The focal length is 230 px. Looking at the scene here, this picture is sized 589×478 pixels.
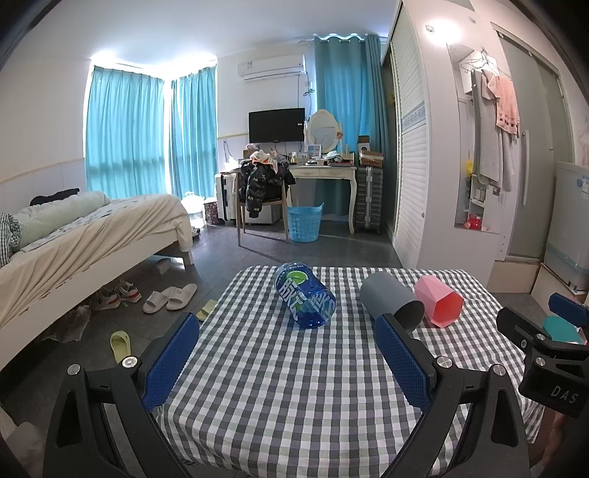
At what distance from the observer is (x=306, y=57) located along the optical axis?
2.096 metres

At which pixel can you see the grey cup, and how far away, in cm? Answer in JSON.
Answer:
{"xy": [392, 300], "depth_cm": 28.7}

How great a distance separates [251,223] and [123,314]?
1902 mm

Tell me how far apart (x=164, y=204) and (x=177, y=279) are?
1.817 feet

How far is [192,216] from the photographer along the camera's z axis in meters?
2.745

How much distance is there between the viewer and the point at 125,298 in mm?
1198

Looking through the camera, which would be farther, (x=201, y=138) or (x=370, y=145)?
(x=201, y=138)

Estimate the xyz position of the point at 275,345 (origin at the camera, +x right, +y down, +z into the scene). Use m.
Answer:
(-0.016, 0.132, 0.302)

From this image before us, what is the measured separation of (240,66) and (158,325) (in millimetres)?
3101

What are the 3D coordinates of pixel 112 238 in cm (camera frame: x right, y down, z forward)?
(-98.6, -7.7, 100.8)

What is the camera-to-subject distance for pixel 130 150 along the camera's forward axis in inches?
94.98

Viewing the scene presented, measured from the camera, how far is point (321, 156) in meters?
2.451

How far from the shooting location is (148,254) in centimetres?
129.4

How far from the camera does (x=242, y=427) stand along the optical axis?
18.0cm

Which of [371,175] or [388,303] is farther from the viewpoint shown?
[371,175]

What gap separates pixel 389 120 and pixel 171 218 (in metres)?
2.470

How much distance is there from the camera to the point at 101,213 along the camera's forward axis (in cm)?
110.4

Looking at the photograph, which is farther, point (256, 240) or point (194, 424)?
point (256, 240)
